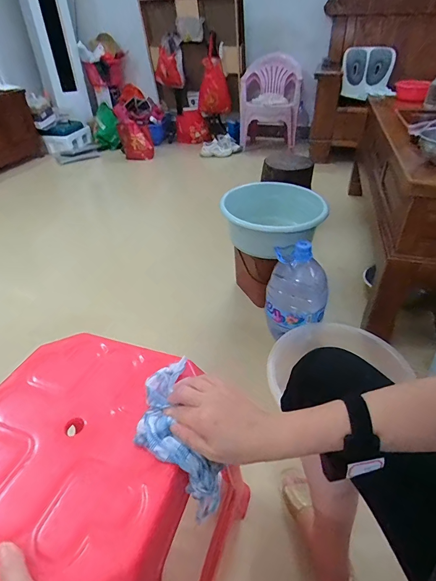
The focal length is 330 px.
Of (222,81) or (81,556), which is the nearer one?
(81,556)

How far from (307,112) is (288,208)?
1.688 meters

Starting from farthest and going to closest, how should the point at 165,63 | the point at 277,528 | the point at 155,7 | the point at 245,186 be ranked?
the point at 165,63
the point at 155,7
the point at 245,186
the point at 277,528

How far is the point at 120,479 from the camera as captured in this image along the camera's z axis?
365 mm

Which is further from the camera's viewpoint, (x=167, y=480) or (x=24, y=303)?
(x=24, y=303)

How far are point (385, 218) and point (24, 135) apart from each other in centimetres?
243.2

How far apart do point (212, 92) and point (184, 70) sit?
246 millimetres

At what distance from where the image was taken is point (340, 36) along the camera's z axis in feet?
6.428

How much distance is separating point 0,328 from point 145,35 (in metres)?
2.299

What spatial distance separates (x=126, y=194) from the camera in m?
2.655

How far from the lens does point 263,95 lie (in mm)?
2269

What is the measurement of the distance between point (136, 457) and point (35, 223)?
257.9 cm

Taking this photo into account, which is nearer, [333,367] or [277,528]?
[333,367]

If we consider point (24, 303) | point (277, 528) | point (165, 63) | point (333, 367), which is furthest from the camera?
point (24, 303)

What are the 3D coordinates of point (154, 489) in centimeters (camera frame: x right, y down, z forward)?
(-6.5, 20.6, 35.3)

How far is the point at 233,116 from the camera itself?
7.919 ft

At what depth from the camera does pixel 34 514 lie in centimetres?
34.1

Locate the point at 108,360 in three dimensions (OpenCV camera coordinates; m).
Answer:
(-0.158, 0.101, 0.493)

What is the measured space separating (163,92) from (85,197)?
3.236 ft

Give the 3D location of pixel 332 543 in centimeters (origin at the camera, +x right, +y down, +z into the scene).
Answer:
(20.3, 44.8, 59.5)

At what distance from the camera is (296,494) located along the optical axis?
719 mm

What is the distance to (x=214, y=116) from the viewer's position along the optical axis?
249.0 centimetres

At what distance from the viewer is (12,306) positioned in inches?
99.60
